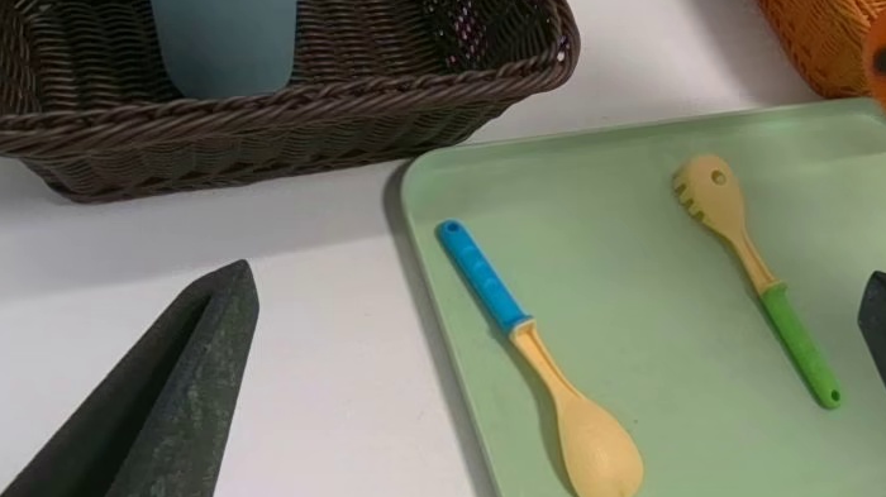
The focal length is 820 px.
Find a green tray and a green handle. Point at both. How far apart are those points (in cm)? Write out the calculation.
Green tray: pixel (775, 471), depth ≈ 43.8 cm
Green handle: pixel (785, 323), depth ≈ 47.5 cm
Gap in the image plane ≈ 8.1 cm
Depth gap = 47.5 − 43.8 = 3.7 cm
Straight-line distance = √(gap in the image plane² + depth gap²) = √(8.1² + 3.7²) = 8.9 cm
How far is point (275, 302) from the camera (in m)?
0.421
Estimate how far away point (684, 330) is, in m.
0.467
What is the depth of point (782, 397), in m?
0.461
